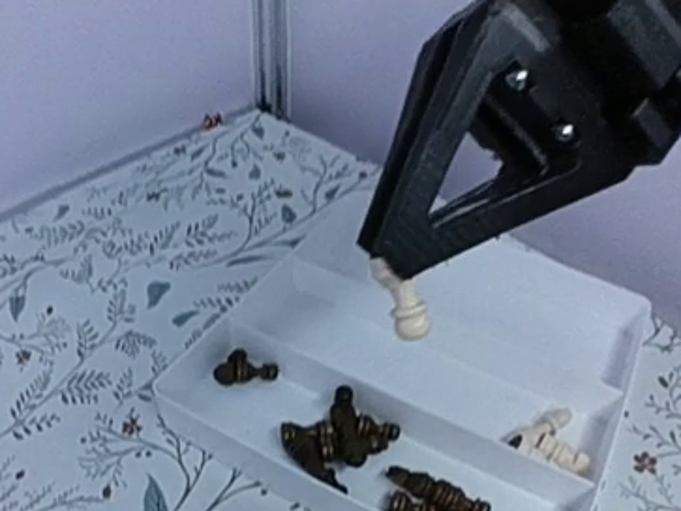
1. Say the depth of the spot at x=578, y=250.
Measured from the camera, the spot at x=578, y=250 is 23.6 inches away.
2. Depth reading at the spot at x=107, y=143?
In camera coordinates, the spot at x=107, y=143 has a depth of 26.3 inches.
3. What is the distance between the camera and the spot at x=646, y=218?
The distance from the camera to the spot at x=646, y=218 is 21.0 inches.
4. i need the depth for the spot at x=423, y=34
The distance between the lens and the spot at x=423, y=34 is 24.6 inches.
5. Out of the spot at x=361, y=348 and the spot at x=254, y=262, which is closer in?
Between the spot at x=361, y=348 and the spot at x=254, y=262, the lens is nearest to the spot at x=361, y=348.
